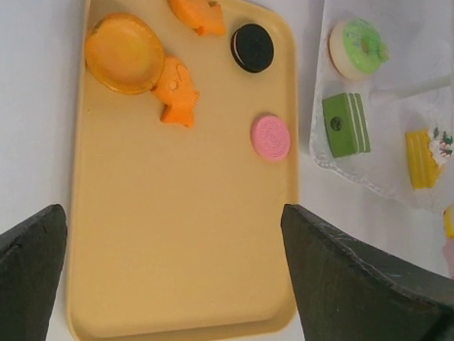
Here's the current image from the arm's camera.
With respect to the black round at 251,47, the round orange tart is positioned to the left in the frame.
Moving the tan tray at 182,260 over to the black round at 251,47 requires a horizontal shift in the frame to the right.
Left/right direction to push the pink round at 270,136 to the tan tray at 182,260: left.
